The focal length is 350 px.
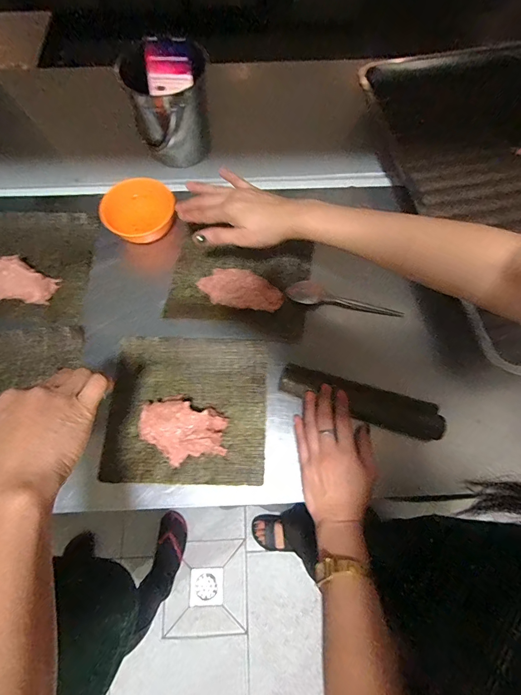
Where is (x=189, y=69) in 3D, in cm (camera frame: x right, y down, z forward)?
(-10.9, -42.7, 53.7)

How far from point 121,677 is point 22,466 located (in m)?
1.136

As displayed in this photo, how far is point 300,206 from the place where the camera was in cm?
38.8

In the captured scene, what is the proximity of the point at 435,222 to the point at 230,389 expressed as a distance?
0.300m

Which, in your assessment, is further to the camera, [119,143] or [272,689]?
[272,689]

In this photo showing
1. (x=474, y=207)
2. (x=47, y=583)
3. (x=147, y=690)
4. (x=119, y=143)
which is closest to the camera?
(x=47, y=583)

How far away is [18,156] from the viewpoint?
2.029 ft

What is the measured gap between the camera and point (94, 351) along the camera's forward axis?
0.478 metres

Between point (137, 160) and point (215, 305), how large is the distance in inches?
12.89

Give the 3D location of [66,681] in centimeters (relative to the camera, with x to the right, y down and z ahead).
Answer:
(-26.8, 46.0, 48.2)

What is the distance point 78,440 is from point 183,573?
3.342 feet

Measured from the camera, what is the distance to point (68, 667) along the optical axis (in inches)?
19.56

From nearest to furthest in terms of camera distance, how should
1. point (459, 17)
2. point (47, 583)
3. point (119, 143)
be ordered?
point (47, 583) → point (459, 17) → point (119, 143)

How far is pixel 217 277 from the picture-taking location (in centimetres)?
49.4

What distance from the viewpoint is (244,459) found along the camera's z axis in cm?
43.1

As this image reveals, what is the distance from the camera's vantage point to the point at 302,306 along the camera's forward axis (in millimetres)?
511

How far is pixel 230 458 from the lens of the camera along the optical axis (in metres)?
0.432

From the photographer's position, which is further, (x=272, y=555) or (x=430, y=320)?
(x=272, y=555)

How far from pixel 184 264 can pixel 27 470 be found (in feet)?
1.176

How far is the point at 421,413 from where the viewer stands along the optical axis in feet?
1.439

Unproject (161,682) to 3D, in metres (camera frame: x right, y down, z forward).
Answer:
(-0.279, 0.946, 0.987)

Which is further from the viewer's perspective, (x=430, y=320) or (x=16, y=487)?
(x=430, y=320)

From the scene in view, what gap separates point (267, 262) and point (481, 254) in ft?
0.962
